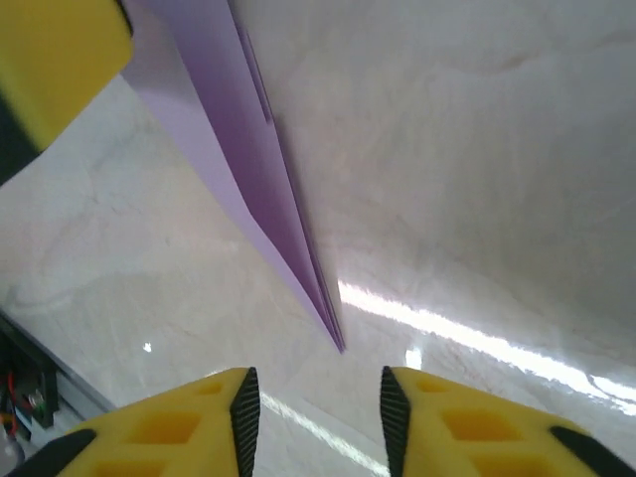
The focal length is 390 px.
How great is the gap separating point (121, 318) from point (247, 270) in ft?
0.425

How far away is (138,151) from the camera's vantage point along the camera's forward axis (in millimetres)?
218

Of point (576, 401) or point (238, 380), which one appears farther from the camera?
point (576, 401)

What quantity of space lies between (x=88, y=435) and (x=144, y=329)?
0.648 ft

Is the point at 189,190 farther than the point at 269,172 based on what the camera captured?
Yes

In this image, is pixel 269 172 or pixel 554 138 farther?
pixel 269 172

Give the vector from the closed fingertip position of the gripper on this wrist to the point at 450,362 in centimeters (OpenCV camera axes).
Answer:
(4.6, 0.7, 4.1)

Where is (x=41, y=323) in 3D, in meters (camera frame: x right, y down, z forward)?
(-0.244, 0.075, 0.346)

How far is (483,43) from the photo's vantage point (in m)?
0.112

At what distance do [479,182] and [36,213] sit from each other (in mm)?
334

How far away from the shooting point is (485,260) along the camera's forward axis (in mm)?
122

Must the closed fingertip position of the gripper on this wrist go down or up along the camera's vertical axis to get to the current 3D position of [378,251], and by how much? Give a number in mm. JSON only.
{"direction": "up", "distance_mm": 31}

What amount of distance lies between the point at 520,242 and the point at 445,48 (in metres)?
0.063

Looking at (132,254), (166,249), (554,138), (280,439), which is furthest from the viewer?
(132,254)

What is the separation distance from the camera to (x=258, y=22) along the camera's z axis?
0.512 feet

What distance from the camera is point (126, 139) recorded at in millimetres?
222

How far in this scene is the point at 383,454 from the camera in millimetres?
156

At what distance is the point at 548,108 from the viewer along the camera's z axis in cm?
10.6

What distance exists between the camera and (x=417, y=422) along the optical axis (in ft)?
0.215

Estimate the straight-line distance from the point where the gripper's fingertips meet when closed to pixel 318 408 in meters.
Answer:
0.089

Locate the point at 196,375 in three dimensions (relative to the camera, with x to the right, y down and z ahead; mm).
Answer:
(-67, 77, 222)

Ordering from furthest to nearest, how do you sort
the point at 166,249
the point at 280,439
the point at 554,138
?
the point at 166,249
the point at 280,439
the point at 554,138

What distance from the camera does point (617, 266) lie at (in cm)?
10.3

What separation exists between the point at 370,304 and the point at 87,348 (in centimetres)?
25.3

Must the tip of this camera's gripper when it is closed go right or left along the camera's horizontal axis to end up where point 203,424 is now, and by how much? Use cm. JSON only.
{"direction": "left", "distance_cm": 2.0}

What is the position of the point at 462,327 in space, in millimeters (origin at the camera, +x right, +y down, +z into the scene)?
(50, 29, 130)

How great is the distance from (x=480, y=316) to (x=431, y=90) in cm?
7.4
